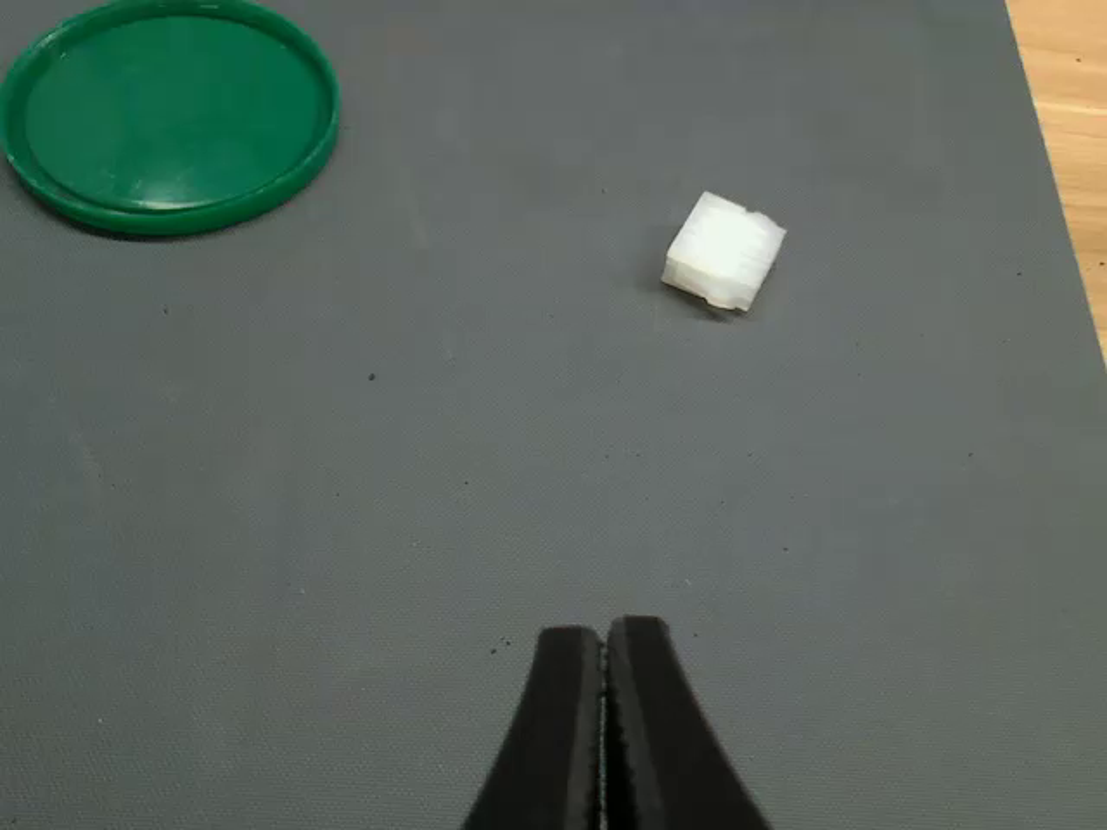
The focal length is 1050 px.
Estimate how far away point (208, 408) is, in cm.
24.2
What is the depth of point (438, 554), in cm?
22.7
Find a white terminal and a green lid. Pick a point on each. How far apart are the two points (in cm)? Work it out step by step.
White terminal: at (723, 249), depth ≈ 26.8 cm
Green lid: at (159, 116), depth ≈ 28.4 cm
Gap across the image ≈ 15.4 cm
Depth gap = 28.4 - 26.8 = 1.6 cm
Distance = sqrt(gap across the image^2 + depth gap^2) = sqrt(15.4^2 + 1.6^2) = 15.5 cm
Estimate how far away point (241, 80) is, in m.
0.294
